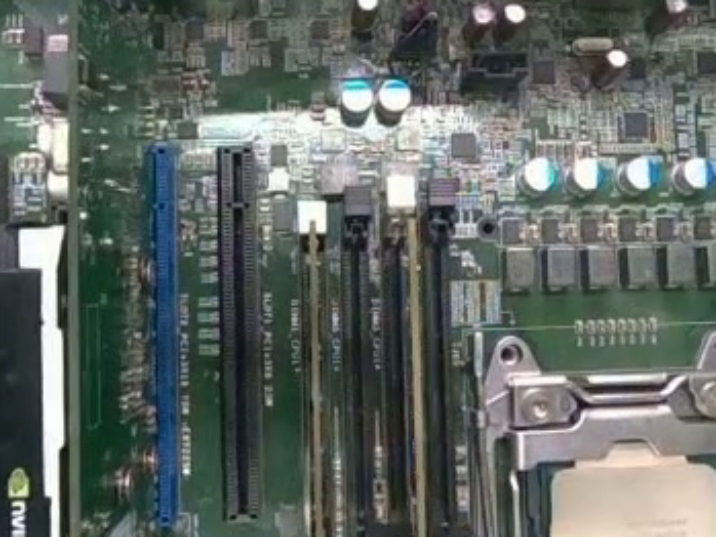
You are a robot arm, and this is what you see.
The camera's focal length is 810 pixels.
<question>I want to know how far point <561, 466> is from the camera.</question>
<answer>20.1 centimetres</answer>
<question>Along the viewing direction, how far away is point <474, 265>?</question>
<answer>20.6 centimetres</answer>
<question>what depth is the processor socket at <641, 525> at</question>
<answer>19.8 centimetres</answer>
